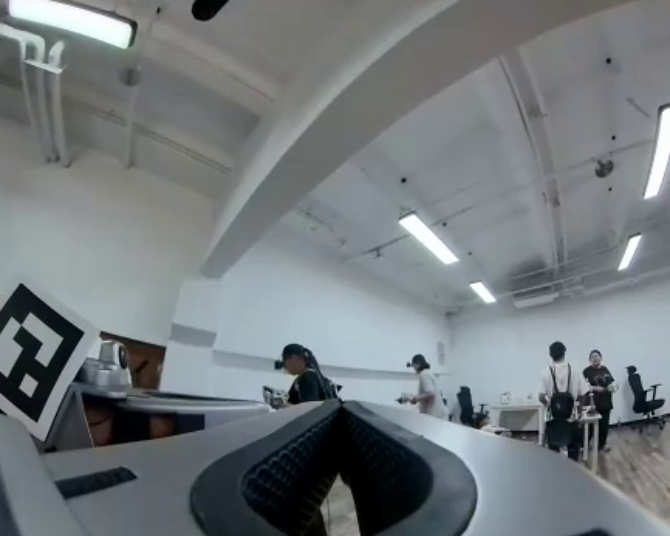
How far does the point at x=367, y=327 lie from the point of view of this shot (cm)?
The camera is 345.5 cm from the point at x=367, y=327.
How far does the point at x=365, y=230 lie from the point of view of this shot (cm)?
The camera is 318.1 cm from the point at x=365, y=230.
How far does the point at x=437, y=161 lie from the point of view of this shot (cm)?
The camera is 226.2 cm from the point at x=437, y=161.
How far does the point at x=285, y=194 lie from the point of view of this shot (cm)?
The camera is 112.9 cm from the point at x=285, y=194.
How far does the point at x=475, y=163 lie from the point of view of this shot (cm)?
The camera is 219.7 cm from the point at x=475, y=163.
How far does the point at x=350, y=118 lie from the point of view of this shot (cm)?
The camera is 75.9 cm from the point at x=350, y=118.
